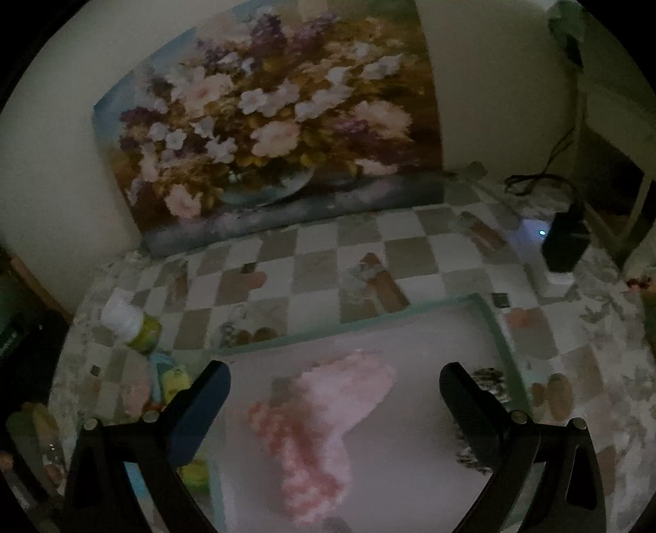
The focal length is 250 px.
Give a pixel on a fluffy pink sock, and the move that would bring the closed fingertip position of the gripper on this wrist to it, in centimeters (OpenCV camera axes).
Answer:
(323, 423), offset (-0.7, 5.7, 2.8)

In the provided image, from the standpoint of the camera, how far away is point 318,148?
0.316 meters

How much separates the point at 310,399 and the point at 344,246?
8.66 inches

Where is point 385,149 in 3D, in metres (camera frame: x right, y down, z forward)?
(0.075, -0.197, 0.312)

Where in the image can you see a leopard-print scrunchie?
(487, 379)

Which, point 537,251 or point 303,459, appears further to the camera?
point 537,251

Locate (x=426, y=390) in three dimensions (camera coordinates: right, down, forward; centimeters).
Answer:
(8.5, 9.2, 20.4)

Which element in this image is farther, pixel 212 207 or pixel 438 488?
pixel 212 207

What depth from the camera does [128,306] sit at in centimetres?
25.1

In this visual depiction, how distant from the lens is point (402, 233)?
1.081 feet

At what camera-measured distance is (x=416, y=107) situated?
266mm

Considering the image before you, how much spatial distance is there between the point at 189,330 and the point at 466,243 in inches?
15.63

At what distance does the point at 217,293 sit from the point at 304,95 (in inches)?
12.06

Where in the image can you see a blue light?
(543, 233)

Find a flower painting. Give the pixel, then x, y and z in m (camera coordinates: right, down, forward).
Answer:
[269, 135], at (-0.089, -0.218, 0.304)

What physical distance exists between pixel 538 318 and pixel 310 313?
0.887 feet

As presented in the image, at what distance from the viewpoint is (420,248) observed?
1.002 feet

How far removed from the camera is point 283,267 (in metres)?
0.339

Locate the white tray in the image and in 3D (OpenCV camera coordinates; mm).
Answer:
(494, 329), at (155, 40, 204)

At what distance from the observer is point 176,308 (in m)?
0.345

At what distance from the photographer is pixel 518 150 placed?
326 mm

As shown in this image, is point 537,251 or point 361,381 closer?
point 361,381
